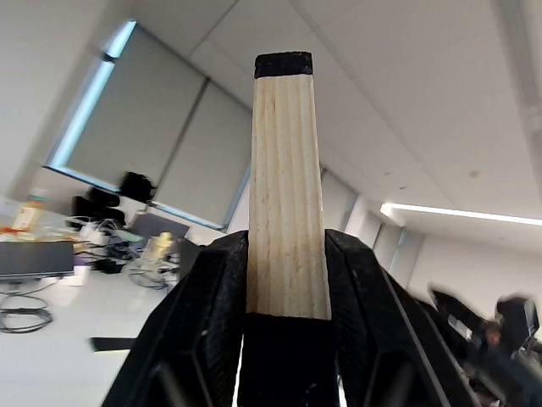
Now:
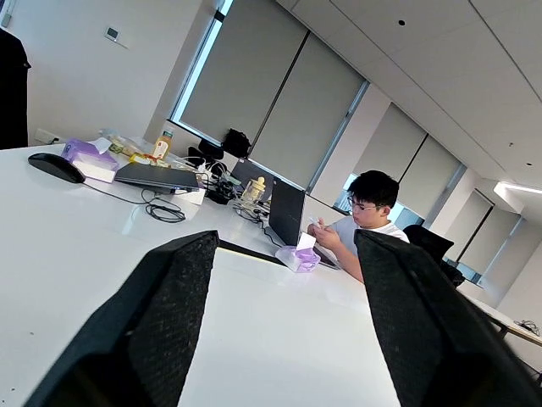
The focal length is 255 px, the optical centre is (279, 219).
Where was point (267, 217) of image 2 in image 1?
[174, 275]
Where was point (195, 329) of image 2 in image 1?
on the gripper
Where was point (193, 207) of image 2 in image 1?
[70, 291]
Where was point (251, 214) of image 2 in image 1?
[153, 277]
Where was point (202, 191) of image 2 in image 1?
[81, 270]
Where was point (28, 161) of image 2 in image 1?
out of view
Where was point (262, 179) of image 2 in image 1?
[165, 234]
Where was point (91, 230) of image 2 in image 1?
out of view
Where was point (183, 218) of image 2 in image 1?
[49, 320]
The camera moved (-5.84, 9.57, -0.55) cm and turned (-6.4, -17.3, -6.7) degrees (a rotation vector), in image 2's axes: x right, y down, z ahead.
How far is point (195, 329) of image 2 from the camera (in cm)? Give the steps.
Match in image 1: it moves with the camera, so can't triangulate
Depth by eye ≈ 8.1 cm
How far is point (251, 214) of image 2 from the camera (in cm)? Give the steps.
Match in image 1: (153, 277)
Lens distortion: small
With the camera's turn undone = (153, 277) rotated by (6.4, 17.3, 6.7) degrees = (236, 234)
Disparity in y = 234 - 214 = 20 px
Pixels from centre = 234 - 219 = 15 px
Depth = (focal length · move down - pixels from centre · move ahead) / disparity = (255 · 9.57 - 15 · (-0.55)) / 20 = (2440.35 - (-8.25)) / 20 = 2448.6 / 20 = 122.4 cm
